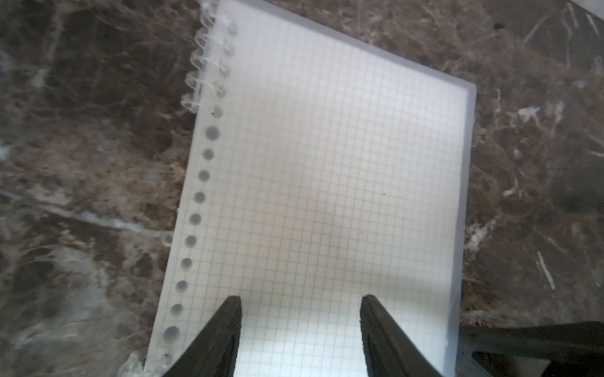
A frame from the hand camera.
Does forward motion of 3cm put the gripper's fingertips on the near side of the point level with the coil?
yes
in the photo, which way should the gripper shift sideways to get in line with the coil?
left
